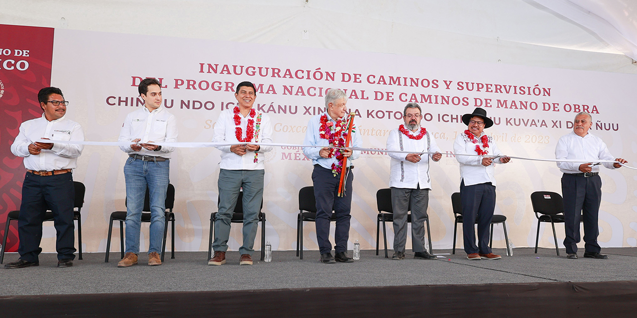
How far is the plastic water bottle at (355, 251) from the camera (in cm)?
421.5
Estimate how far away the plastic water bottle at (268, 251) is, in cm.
393.6
